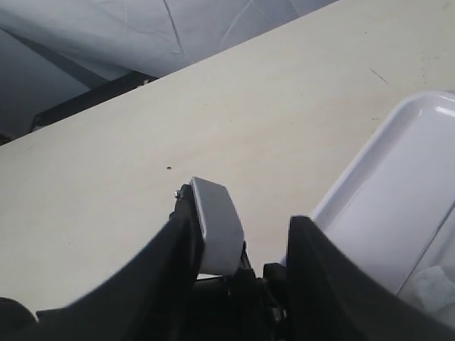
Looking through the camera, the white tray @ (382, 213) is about 30.8 centimetres away.
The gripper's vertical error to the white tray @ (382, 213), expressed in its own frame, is 9.0 centimetres down.
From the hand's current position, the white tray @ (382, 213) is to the right.
